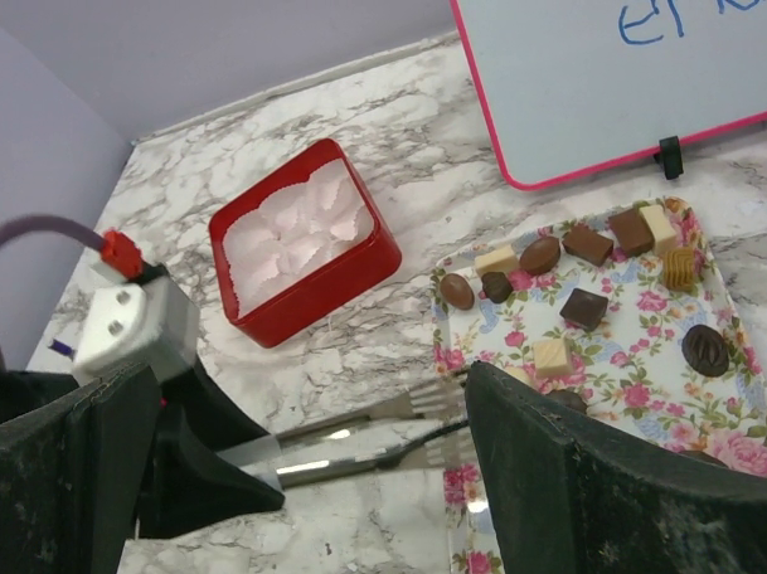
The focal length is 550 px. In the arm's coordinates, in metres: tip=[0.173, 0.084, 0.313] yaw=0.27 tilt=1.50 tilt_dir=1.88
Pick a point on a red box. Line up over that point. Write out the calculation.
Red box: at (367, 263)
Spot straight below the gripper: (545, 561)
Offset right in the image ≈ -0.101 m
Offset up in the image ≈ 0.272 m
Image right, in the arm's axes = (cos(yaw), sin(yaw)) = (cos(0.27), sin(0.27)) = (0.964, 0.267)
Image up, in the arm's axes = (-sin(yaw), cos(yaw)) = (-0.267, 0.964)
Move = offset right · image right + offset up · image up = -0.101 · (0.964, 0.267) + 0.272 · (-0.267, 0.964) = (-0.170, 0.235) m
New position = tip + move = (0.173, 0.084) + (-0.170, 0.235) = (0.003, 0.319) m
Distance to move = √((-0.170)² + 0.235²) = 0.290 m
Lined up already (within 0.02 m)? 0.290 ≥ 0.02, so no
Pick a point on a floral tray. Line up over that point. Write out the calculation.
Floral tray: at (683, 409)
Spot straight below the gripper: (545, 561)
Offset right in the image ≈ 0.109 m
Offset up in the image ≈ 0.083 m
Image right, in the arm's axes = (cos(yaw), sin(yaw)) = (cos(0.27), sin(0.27)) = (0.964, 0.267)
Image up, in the arm's axes = (-sin(yaw), cos(yaw)) = (-0.267, 0.964)
Move = offset right · image right + offset up · image up = 0.109 · (0.964, 0.267) + 0.083 · (-0.267, 0.964) = (0.083, 0.109) m
New position = tip + move = (0.173, 0.084) + (0.083, 0.109) = (0.256, 0.193) m
Distance to move = √(0.083² + 0.109²) = 0.137 m
Lined up already (within 0.02 m)? 0.137 ≥ 0.02, so no
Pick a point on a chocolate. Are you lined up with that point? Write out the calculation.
Chocolate: at (704, 349)
Spot straight below the gripper: (545, 561)
Offset right in the image ≈ 0.134 m
Offset up in the image ≈ 0.116 m
Image right, in the arm's axes = (cos(yaw), sin(yaw)) = (cos(0.27), sin(0.27)) = (0.964, 0.267)
Image up, in the arm's axes = (-sin(yaw), cos(yaw)) = (-0.267, 0.964)
Move = offset right · image right + offset up · image up = 0.134 · (0.964, 0.267) + 0.116 · (-0.267, 0.964) = (0.098, 0.148) m
New position = tip + move = (0.173, 0.084) + (0.098, 0.148) = (0.271, 0.232) m
Distance to move = √(0.098² + 0.148²) = 0.178 m
Lined up (within 0.02 m)? 0.178 ≥ 0.02, so no
